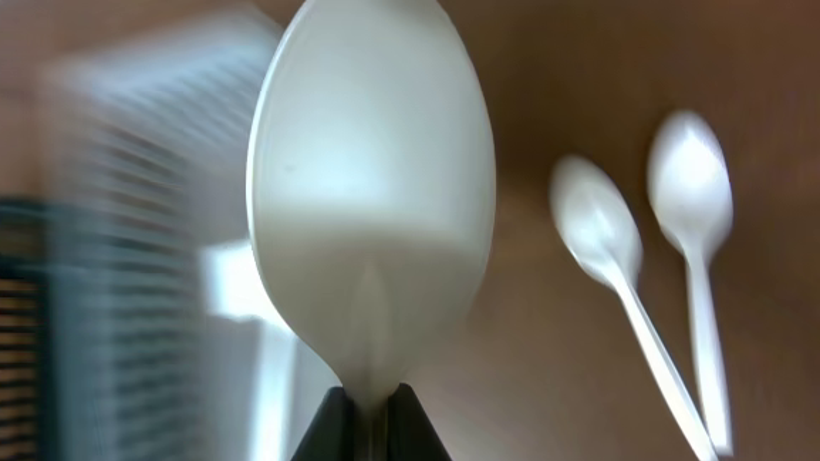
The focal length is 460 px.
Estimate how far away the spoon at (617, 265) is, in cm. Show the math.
Physical size ≈ 15.5 cm
Opposite edges: (561, 161), (697, 411)
Apparent size = √((697 − 561)² + (411 − 161)²) = 285 px
Distance from the camera = focal length × physical size ÷ apparent size = 460 × 15.5 ÷ 285 = 25.0 cm
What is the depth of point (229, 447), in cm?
30.0
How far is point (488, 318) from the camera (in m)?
0.275
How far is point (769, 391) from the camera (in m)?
0.238
